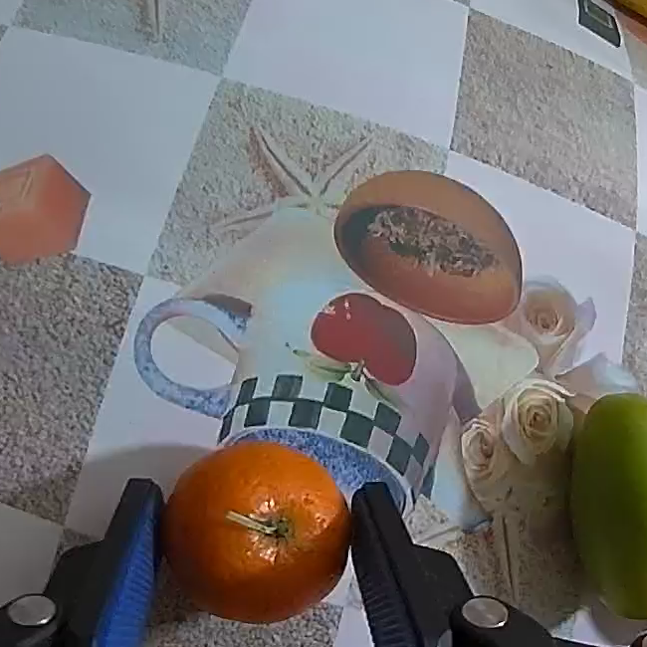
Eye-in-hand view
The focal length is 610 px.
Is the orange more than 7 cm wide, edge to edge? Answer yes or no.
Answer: No.
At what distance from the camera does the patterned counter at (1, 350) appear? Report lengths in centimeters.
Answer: That's 13.6 cm.
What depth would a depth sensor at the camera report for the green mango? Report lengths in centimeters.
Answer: It's roughly 11.4 cm from the lens.
